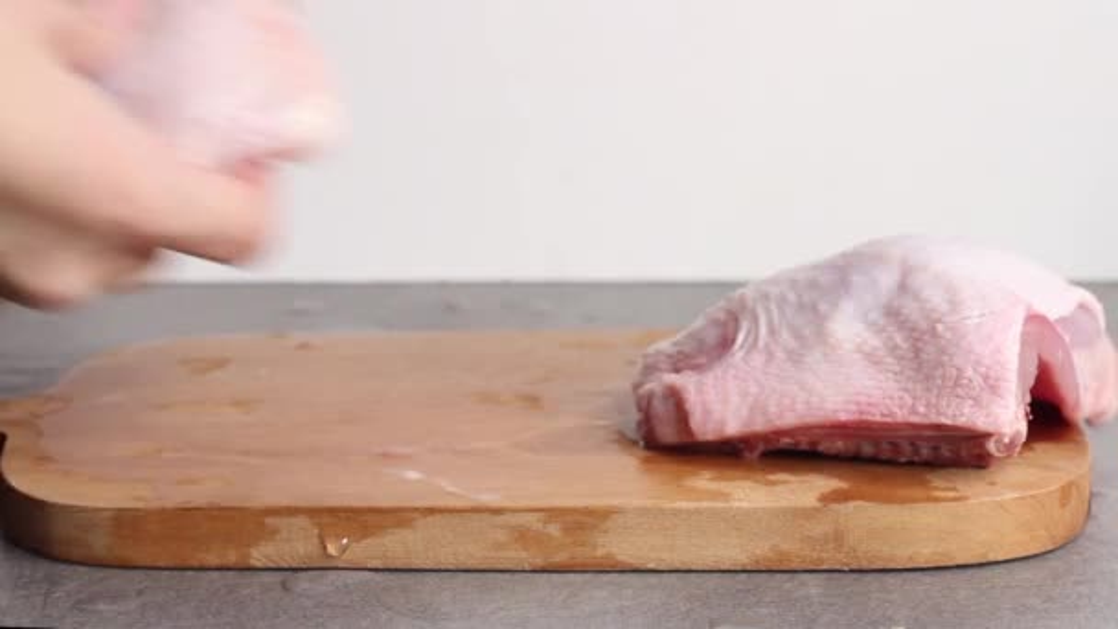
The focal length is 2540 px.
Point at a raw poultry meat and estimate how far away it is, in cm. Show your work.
Location: (883, 357)
Edges: (633, 383), (1107, 335)
Size in the image = √((1107 − 633)² + (383 − 335)²) = 476 px
Physical size ≈ 15.5 cm
Distance = focal length × physical size / size in the image = 2540 × 15.5 / 476 = 82.7 cm
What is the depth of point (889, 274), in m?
0.844
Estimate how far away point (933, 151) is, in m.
1.155
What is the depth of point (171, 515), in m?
0.794
